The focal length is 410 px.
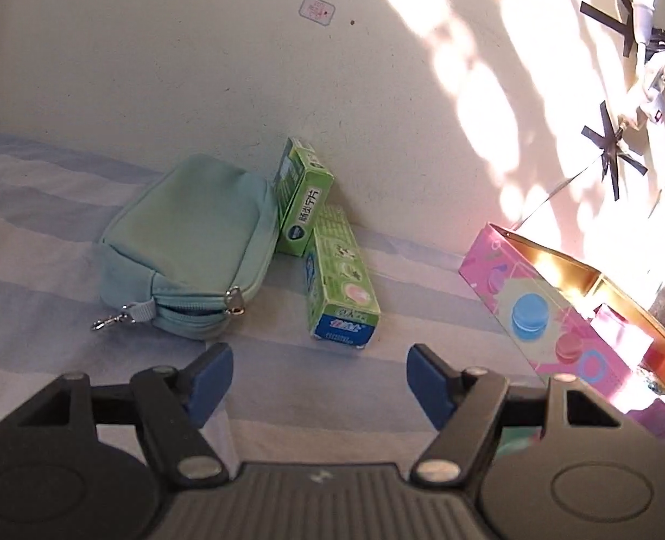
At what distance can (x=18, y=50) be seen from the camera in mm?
280

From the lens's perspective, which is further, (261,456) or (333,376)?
(333,376)

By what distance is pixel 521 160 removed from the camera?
50.6 centimetres

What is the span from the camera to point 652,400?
232 mm

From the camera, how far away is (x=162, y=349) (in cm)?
20.3

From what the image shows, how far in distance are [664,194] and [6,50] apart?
1.087m

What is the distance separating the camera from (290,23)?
351 millimetres

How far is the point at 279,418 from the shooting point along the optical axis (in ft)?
0.655

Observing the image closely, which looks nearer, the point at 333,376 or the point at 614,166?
the point at 333,376

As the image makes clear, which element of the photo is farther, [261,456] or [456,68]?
[456,68]

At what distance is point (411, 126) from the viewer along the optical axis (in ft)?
1.461

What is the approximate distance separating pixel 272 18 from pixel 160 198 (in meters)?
0.219

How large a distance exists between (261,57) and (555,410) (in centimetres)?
39.7

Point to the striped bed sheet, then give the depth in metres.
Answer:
(1, 288), 0.177 metres

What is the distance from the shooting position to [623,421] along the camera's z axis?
6.7 centimetres

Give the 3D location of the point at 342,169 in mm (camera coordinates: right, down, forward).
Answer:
(12, -115, 458)

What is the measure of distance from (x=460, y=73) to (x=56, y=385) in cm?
47.9

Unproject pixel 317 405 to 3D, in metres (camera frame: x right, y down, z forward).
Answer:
(-0.008, 0.075, 0.218)
